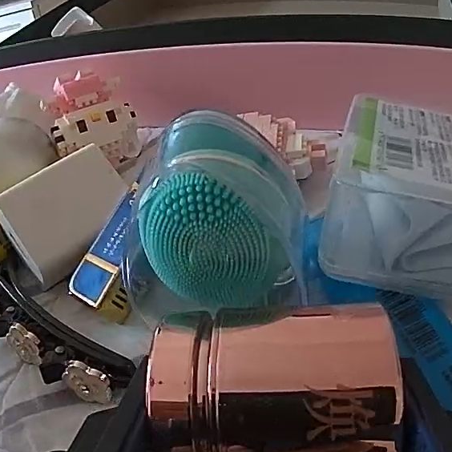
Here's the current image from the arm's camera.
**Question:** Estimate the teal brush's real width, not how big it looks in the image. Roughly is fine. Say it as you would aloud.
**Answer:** forty millimetres

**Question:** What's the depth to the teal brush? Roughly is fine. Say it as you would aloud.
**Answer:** one hundred twenty-three millimetres

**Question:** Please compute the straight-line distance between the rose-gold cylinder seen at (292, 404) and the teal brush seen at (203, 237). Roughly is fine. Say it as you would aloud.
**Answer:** fifty millimetres

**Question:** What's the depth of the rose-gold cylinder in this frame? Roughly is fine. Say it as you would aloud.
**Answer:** ninety-three millimetres

